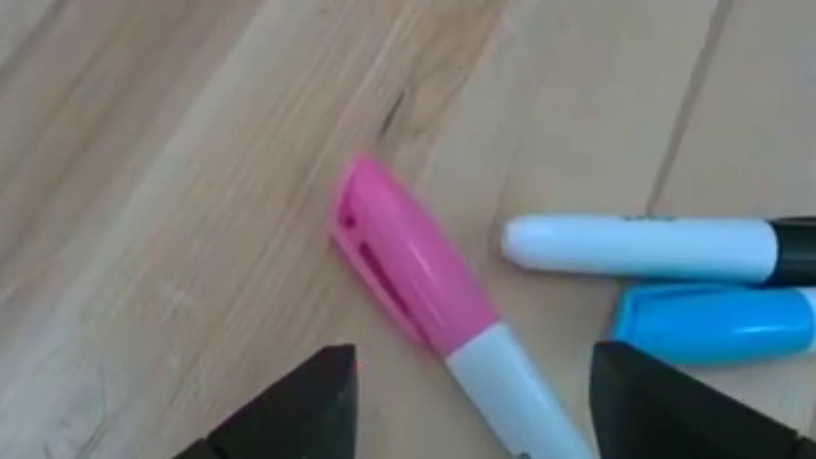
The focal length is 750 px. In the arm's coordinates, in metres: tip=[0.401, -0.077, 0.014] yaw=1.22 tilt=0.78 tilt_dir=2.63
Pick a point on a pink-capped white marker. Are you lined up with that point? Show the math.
Pink-capped white marker: pixel (476, 365)
Going straight down, the gripper lands at: (451, 413)
Gap right in the image: about 0.003 m
Gap up in the image: about 0.006 m
Image right, in the arm's axes = (cos(yaw), sin(yaw)) = (cos(1.22), sin(1.22)) = (0.344, 0.939)
Image up, in the arm's axes = (-sin(yaw), cos(yaw)) = (-0.939, 0.344)
Move = gap right * image right + gap up * image up = 0.003 * (0.344, 0.939) + 0.006 * (-0.939, 0.344) = (-0.005, 0.005) m
New position = tip + move = (0.401, -0.077) + (-0.005, 0.005) = (0.396, -0.072) m
Distance to move = sqrt((-0.005)^2 + 0.005^2) = 0.007 m
Lined up (within 0.02 m)? 0.007 < 0.02, so yes
